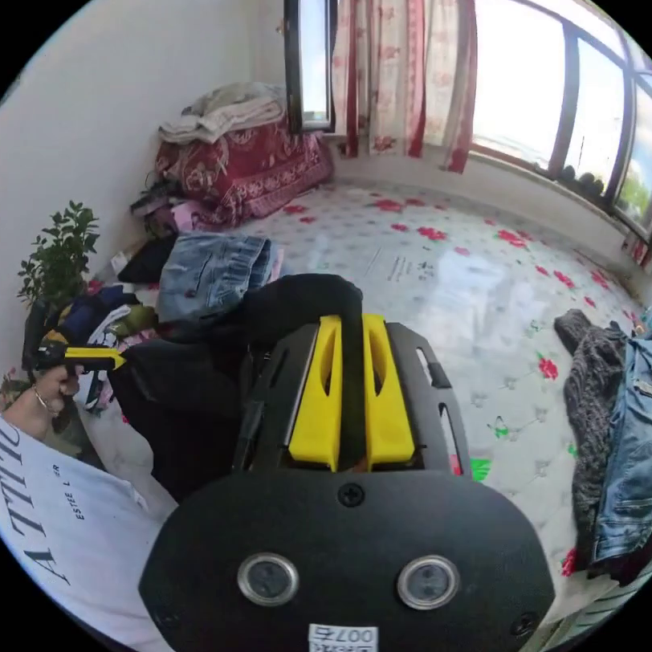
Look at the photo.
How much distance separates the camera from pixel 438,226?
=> The camera is 1.007 m from pixel 438,226.
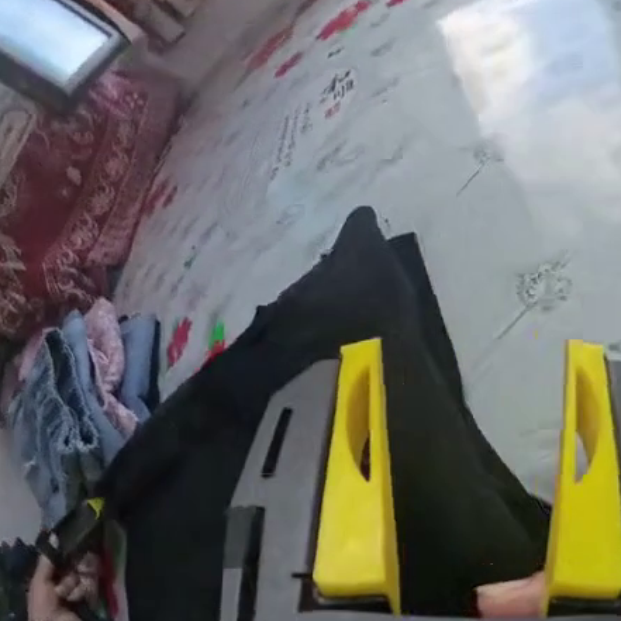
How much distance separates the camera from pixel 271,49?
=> The camera is 1.033 m from pixel 271,49.
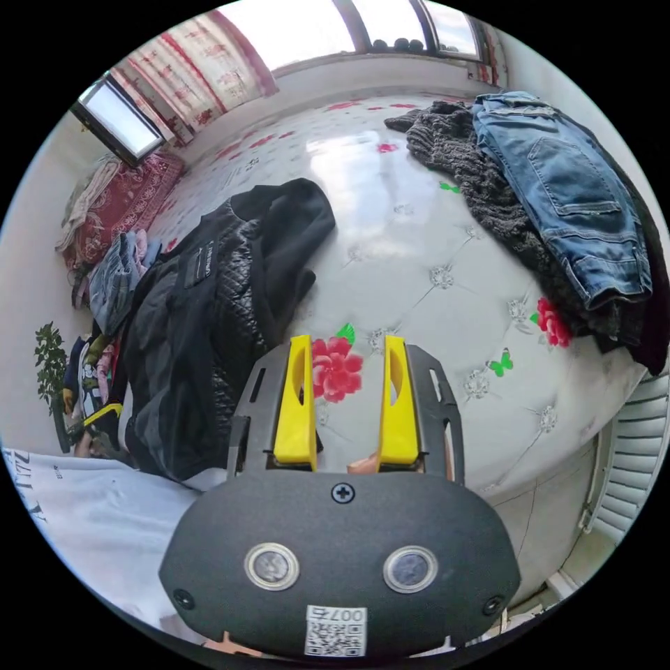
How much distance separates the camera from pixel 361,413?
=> The camera is 0.220 m from pixel 361,413.
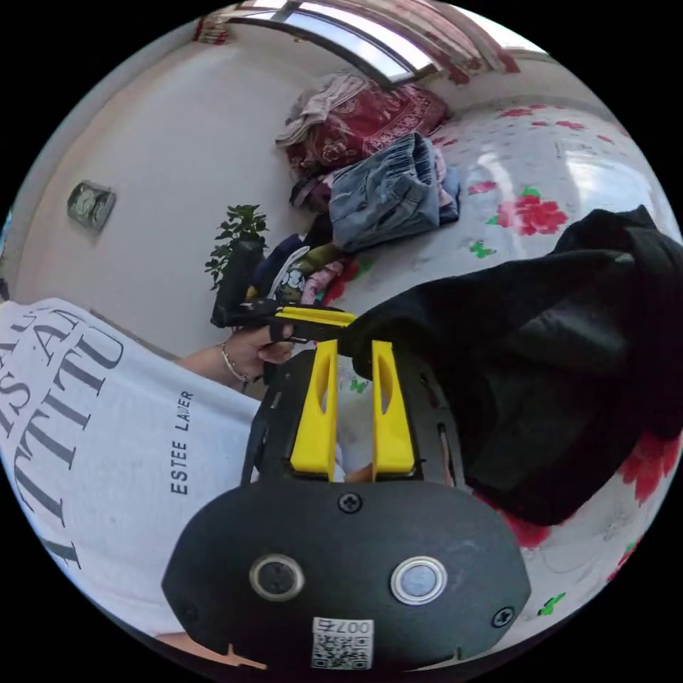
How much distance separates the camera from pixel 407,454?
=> The camera is 0.061 m from pixel 407,454.
